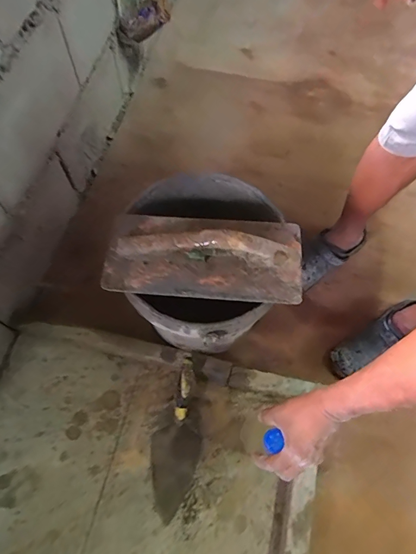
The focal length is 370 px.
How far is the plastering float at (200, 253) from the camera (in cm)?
59.7
